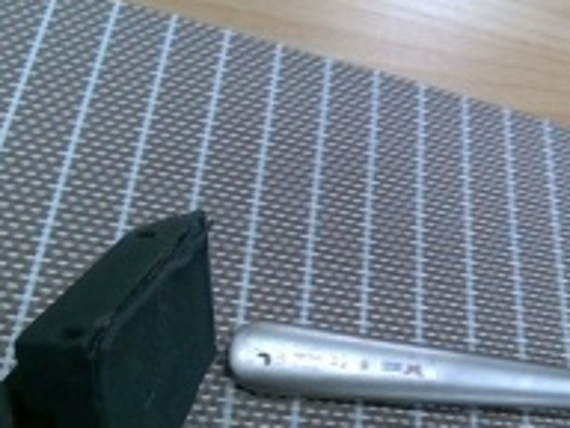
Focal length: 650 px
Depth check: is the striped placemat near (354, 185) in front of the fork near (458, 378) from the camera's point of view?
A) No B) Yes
A
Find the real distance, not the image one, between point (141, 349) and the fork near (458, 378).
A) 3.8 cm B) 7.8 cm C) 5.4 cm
B
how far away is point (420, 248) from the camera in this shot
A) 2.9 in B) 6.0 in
B
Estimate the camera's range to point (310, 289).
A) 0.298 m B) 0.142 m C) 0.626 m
B
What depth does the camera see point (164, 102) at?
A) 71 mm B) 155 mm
B
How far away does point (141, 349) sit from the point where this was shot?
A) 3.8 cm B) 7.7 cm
B
